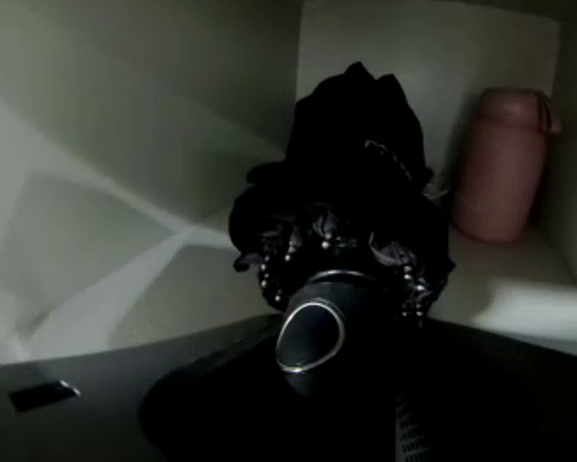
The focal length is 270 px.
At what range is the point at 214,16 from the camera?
0.577ft

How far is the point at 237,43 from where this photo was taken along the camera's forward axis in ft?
0.674

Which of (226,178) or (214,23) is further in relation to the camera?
(226,178)

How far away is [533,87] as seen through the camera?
0.172 metres

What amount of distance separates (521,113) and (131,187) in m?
0.312

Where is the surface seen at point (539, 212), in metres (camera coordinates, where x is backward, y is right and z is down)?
(-0.198, 0.252, -0.008)

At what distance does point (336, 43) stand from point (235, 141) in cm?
16.0

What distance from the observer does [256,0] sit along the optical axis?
19.7 centimetres

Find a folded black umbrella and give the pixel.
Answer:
[343,180]

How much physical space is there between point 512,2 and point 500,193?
19.1 cm

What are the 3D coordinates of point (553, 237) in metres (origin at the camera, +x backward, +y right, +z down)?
(-0.172, 0.237, 0.017)

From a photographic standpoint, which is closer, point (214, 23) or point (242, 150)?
point (214, 23)

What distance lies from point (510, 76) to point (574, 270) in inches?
7.89

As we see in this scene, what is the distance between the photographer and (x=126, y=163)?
0.575 ft

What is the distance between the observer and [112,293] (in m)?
0.178

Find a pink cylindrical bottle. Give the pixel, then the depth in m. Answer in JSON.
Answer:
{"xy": [505, 164], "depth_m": 0.174}

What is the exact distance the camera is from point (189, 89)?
19.2 centimetres

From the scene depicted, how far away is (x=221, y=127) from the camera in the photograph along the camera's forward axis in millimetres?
234

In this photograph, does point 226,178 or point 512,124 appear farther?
point 226,178
